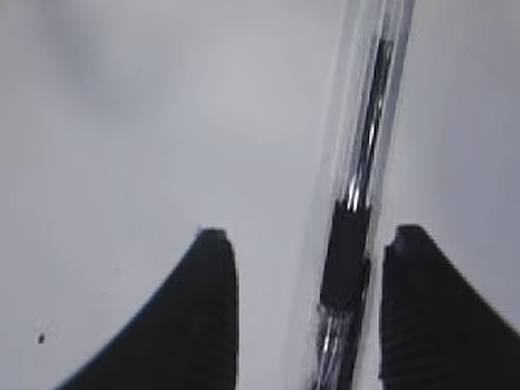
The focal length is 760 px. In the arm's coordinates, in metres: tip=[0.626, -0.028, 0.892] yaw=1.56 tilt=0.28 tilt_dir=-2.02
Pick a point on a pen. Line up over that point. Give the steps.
Pen: pixel (364, 168)
Where the gripper would land: (381, 84)
Error right in the image ≈ -0.004 m
Error up in the image ≈ -0.024 m
Image right, in the arm's axes = (cos(yaw), sin(yaw)) = (cos(1.56), sin(1.56)) = (0.011, 1.000)
Image up, in the arm's axes = (-sin(yaw), cos(yaw)) = (-1.000, 0.011)
Move = error right × image right + error up × image up = -0.004 × (0.011, 1.000) + (-0.024) × (-1.000, 0.011) = (0.024, -0.004) m
Goal = tip + move = (0.626, -0.028) + (0.024, -0.004) = (0.650, -0.032) m
Length of the move = √(0.024² + (-0.004)²) = 0.024 m
Lined up before the move (within 0.02 m)? 0.024 ≥ 0.02, so no
